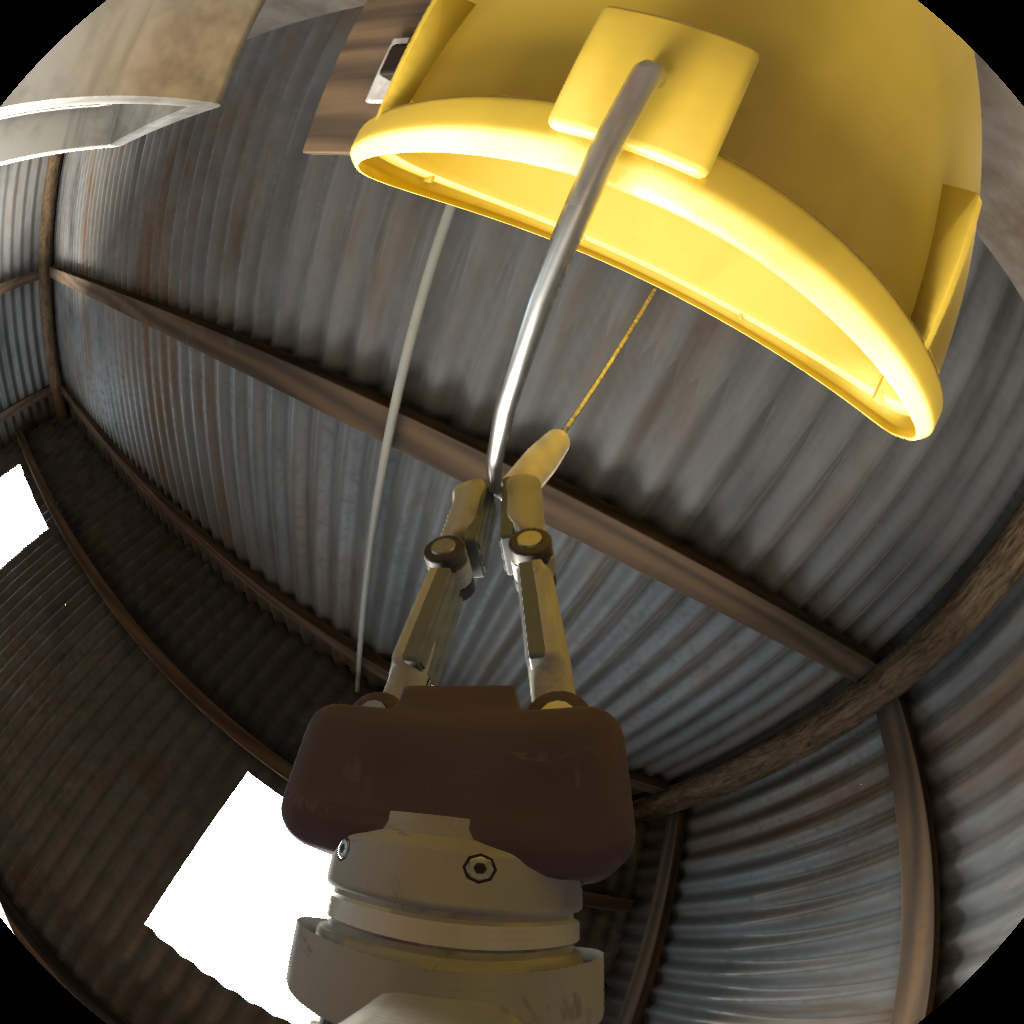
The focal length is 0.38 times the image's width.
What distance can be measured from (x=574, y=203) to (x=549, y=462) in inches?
6.92

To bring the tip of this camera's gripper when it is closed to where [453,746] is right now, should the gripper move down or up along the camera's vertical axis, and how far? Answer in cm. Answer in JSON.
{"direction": "down", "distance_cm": 3.1}

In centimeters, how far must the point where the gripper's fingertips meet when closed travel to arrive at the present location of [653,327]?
47.3

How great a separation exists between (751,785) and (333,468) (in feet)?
4.639

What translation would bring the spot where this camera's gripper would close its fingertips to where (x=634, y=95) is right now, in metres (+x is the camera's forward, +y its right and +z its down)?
(-0.100, 0.021, -0.058)

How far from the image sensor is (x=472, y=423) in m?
0.624

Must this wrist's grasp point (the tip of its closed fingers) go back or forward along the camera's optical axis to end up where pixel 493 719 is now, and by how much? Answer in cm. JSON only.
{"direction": "back", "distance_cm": 7.6}

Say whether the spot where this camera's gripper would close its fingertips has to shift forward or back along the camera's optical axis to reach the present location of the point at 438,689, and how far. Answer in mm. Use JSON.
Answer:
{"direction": "back", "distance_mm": 67}

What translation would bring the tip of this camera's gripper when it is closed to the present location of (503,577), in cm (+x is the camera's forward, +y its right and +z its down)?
(65.1, -1.2, 12.8)

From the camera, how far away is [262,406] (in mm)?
767

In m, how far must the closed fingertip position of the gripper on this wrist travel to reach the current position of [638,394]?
0.461

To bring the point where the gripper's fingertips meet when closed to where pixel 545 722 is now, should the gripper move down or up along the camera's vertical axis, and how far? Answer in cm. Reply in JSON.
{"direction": "down", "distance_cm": 2.8}

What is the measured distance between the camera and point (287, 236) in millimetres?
534

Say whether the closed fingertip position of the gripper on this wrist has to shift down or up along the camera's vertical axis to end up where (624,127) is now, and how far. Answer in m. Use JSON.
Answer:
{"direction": "up", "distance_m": 0.054}

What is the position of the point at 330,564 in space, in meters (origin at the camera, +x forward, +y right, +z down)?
(0.977, -0.488, 0.141)

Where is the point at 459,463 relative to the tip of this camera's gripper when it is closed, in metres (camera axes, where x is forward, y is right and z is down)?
(0.494, -0.079, -0.080)

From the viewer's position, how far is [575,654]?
834mm

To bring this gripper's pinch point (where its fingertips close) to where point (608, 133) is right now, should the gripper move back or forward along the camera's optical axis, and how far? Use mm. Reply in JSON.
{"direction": "back", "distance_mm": 95}

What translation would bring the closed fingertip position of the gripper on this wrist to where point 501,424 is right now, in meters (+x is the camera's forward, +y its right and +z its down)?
(-0.047, 0.003, -0.022)
